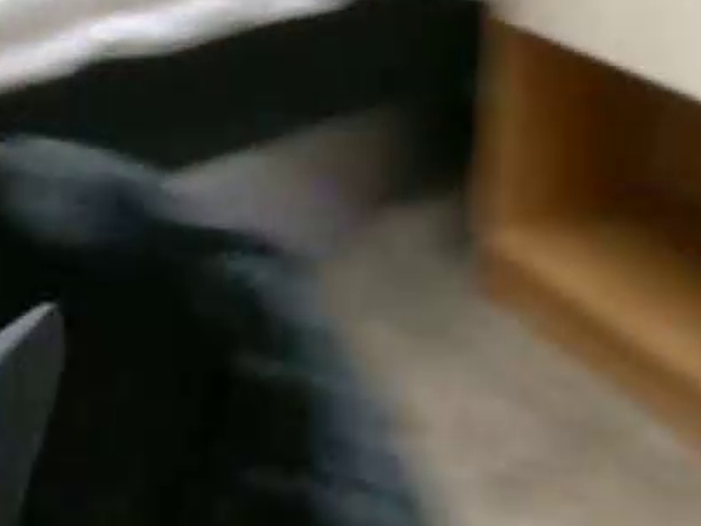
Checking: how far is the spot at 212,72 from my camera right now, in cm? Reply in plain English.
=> The spot at 212,72 sits 82.8 cm from the camera.
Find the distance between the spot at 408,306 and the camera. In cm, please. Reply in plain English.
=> From the viewpoint of this photo, the spot at 408,306 is 105.3 cm away.
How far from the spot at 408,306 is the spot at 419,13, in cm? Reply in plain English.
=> Straight-line distance, the spot at 419,13 to the spot at 408,306: 26.6 cm.
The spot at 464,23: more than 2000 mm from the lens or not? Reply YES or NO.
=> NO.
